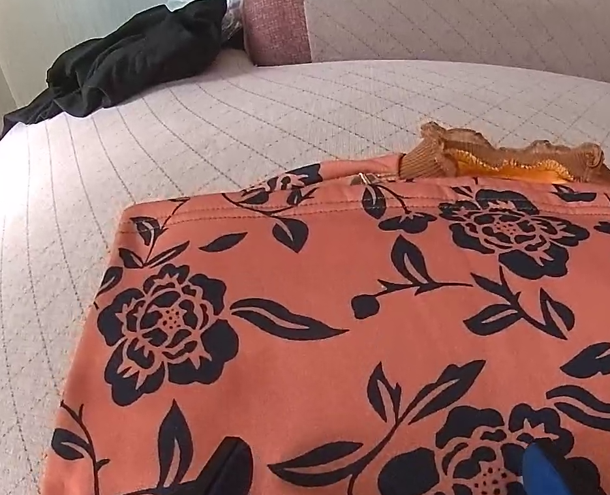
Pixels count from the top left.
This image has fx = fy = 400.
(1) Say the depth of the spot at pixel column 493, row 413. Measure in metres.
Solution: about 0.12 metres
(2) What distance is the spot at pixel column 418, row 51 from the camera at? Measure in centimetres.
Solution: about 50 centimetres
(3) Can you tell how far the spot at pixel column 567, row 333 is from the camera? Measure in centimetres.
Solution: about 13 centimetres
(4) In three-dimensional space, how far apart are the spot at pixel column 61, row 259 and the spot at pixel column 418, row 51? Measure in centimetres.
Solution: about 49 centimetres
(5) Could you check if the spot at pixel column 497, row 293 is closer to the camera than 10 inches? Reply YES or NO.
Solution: YES
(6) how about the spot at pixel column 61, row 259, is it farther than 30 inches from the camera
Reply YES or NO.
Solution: NO
